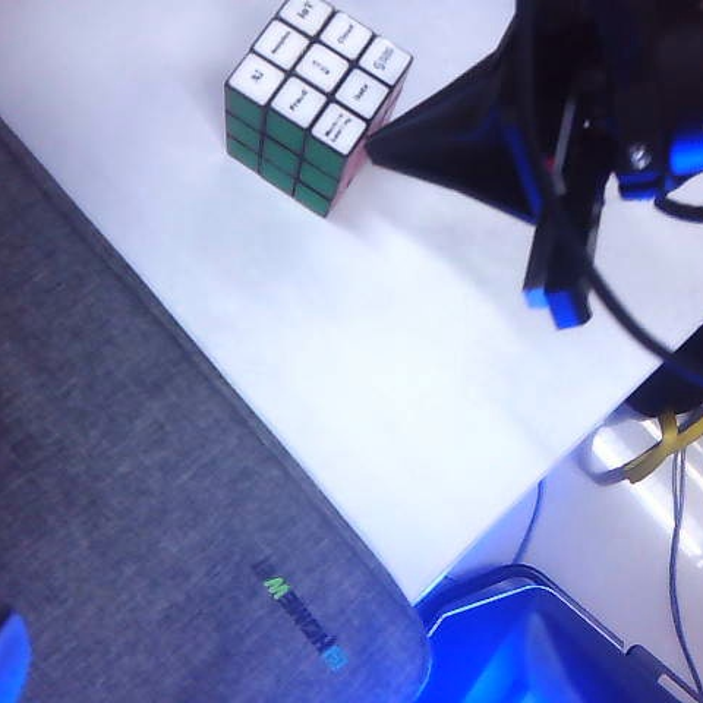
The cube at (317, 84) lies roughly 0.226 metres from the fingertips.
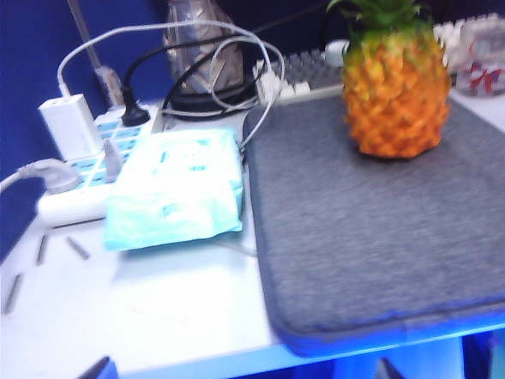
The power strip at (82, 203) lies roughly 0.371 metres from the fingertips.
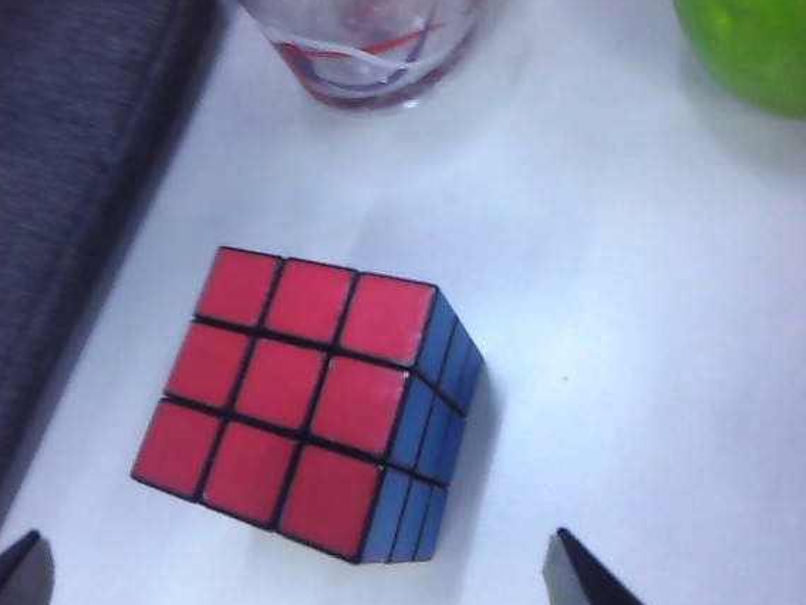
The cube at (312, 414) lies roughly 0.039 metres from the fingertips.
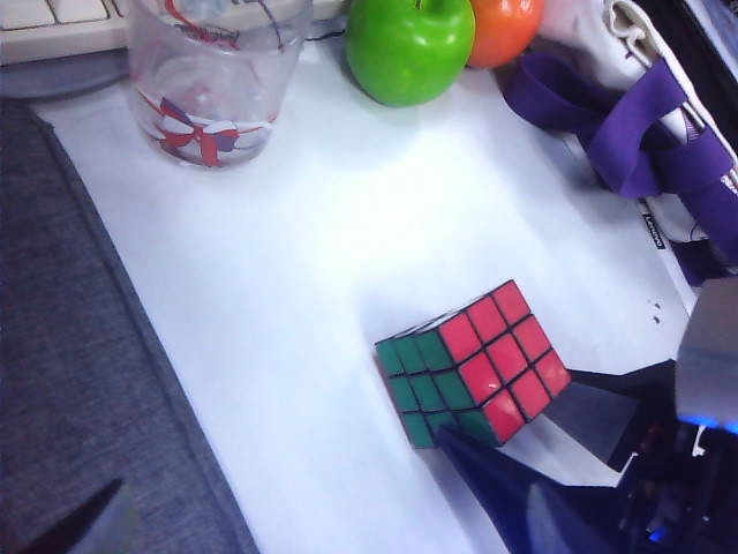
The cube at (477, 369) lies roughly 0.141 metres from the fingertips.
